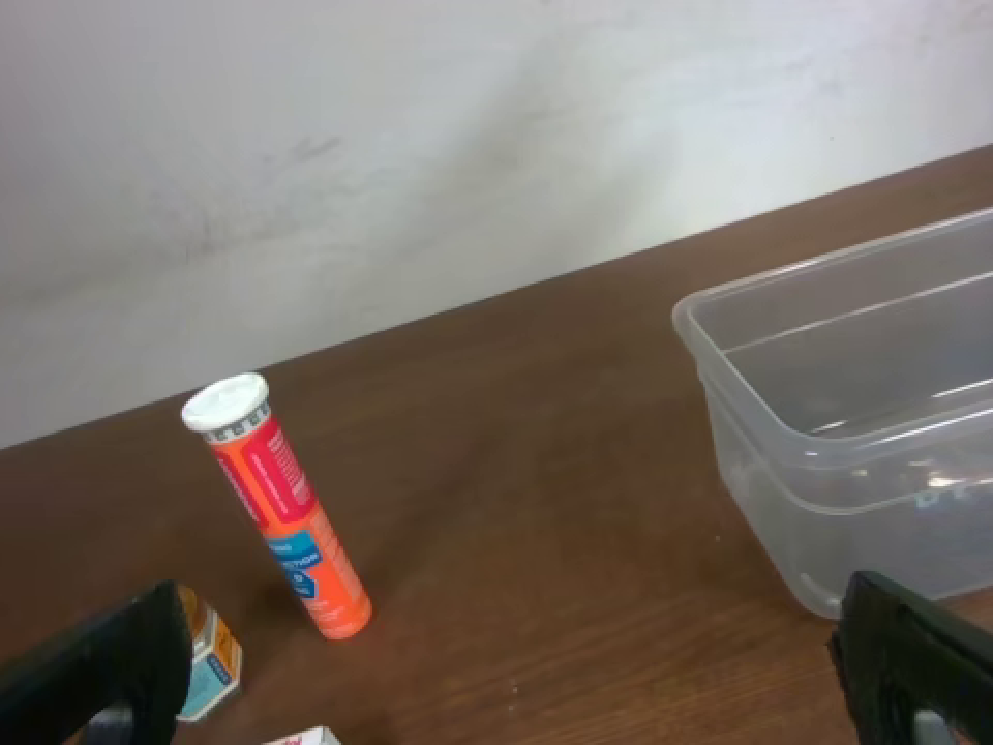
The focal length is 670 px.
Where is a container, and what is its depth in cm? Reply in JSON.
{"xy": [946, 421], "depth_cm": 20.7}
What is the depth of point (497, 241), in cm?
61.6
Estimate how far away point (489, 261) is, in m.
0.623
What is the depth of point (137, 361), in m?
0.612
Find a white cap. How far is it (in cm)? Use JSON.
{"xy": [234, 396], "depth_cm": 26.3}
